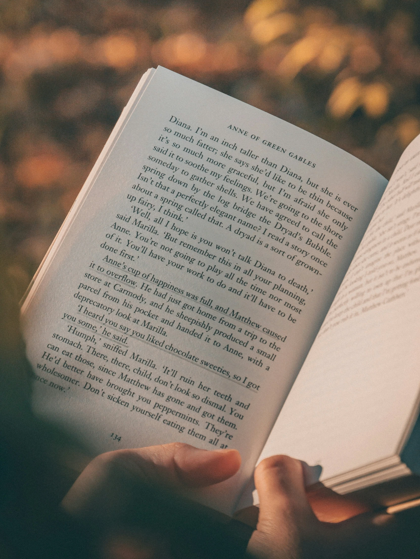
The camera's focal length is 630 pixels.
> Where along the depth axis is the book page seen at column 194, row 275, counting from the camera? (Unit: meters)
~0.275 meters
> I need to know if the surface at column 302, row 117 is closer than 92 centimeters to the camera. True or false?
true
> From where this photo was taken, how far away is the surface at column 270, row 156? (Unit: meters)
~0.296 meters
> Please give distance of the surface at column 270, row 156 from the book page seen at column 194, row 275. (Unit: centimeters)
~7.0 centimeters
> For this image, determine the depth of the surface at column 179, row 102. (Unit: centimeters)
~30.0 centimeters
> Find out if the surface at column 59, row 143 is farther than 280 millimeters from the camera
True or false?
true
